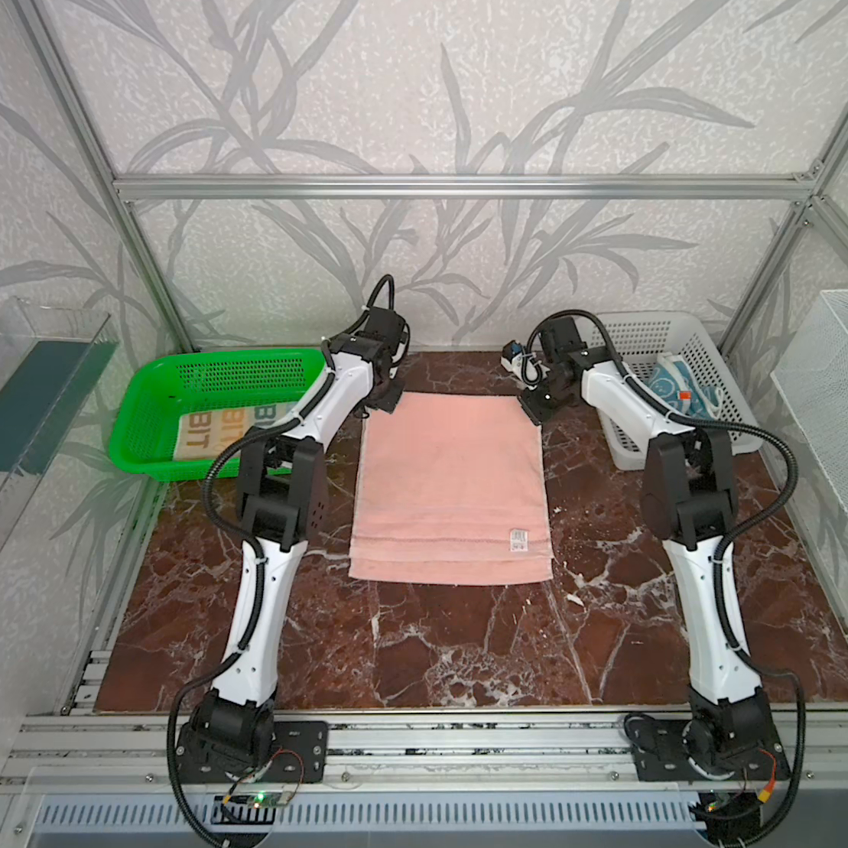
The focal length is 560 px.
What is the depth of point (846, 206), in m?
0.927
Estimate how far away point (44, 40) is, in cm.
77.9
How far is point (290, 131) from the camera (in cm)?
91.8
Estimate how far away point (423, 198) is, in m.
1.014
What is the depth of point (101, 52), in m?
0.819
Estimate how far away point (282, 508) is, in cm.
64.6
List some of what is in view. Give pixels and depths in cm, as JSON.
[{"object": "aluminium cage frame", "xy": [131, 191], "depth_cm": 95.5}]
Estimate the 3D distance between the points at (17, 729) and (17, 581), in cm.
20.3
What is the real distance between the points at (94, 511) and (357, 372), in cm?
55.1
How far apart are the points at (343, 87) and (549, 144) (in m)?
0.344
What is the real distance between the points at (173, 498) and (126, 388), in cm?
22.9
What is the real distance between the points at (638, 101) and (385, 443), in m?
0.706
